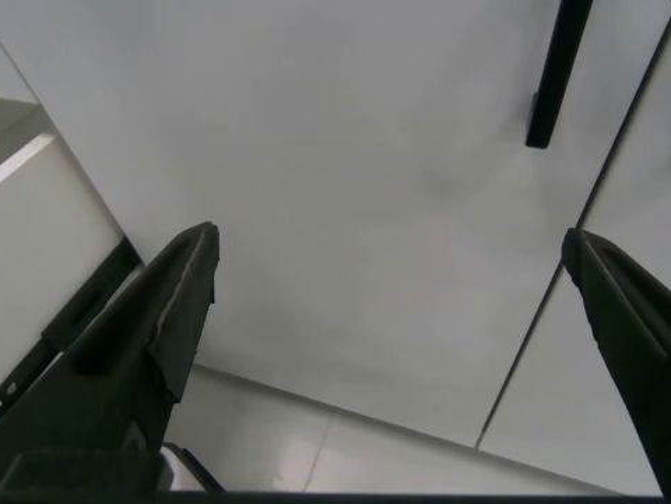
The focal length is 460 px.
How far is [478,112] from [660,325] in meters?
0.176

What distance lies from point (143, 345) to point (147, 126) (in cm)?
30.4

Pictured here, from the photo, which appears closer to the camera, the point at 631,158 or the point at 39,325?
the point at 631,158

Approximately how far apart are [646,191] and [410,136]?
0.129m

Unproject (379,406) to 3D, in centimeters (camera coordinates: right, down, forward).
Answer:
(5.3, 18.4, 54.2)

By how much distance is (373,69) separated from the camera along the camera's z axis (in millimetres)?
244

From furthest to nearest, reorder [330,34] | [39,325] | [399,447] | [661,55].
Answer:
[399,447] > [39,325] > [330,34] > [661,55]

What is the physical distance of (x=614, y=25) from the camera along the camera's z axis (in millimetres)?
186

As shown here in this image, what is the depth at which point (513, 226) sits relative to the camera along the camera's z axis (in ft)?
0.912

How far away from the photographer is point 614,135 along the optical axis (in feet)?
0.709

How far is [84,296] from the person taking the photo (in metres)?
0.474

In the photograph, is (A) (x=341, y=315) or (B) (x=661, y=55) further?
(A) (x=341, y=315)

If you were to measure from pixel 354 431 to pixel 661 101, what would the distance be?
0.552 meters

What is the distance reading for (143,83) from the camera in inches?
12.40

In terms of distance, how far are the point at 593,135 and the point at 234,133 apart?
22.2 cm

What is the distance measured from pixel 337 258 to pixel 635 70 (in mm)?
235

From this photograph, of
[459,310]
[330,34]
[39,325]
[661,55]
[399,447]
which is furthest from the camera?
[399,447]

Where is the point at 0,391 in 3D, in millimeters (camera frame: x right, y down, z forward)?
(-305, 127, 431)

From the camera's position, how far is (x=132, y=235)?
1.562 feet

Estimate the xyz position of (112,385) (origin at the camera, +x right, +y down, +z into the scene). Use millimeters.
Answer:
(-35, 21, 74)

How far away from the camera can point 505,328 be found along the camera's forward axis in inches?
13.81

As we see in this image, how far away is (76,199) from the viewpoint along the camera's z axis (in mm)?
440

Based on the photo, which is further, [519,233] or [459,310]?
[459,310]
